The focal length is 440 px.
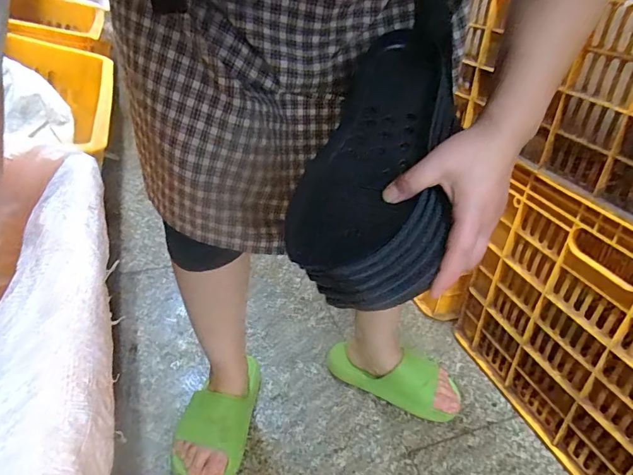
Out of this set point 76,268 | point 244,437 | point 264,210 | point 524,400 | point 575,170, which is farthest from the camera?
point 524,400

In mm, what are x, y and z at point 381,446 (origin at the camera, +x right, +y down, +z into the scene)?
(106, 342, 714)

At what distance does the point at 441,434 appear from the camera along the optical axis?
0.739 m

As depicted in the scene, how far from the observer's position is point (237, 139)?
458mm

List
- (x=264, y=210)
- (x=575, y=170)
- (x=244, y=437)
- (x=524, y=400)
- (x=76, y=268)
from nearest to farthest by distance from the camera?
(x=76, y=268), (x=264, y=210), (x=575, y=170), (x=244, y=437), (x=524, y=400)

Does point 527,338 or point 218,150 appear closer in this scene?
point 218,150

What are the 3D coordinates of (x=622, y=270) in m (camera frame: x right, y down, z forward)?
(0.400, 0.042, 0.572)

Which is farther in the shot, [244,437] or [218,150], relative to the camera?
[244,437]

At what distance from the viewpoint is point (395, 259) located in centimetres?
32.3

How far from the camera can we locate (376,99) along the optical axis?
16.12 inches

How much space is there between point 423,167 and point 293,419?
0.556 metres

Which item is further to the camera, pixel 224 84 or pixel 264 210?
pixel 264 210

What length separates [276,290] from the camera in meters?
1.034

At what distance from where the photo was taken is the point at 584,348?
0.649 metres

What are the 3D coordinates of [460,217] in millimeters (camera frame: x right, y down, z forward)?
(111, -15, 339)

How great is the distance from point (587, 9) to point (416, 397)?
0.632 metres

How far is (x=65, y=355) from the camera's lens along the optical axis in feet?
0.684

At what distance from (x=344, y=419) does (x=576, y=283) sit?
429mm

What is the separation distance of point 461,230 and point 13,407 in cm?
29.3

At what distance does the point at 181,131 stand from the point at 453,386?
0.655 meters

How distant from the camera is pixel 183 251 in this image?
1.932ft

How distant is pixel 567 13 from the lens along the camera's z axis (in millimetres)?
333

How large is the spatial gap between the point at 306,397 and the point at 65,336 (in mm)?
624
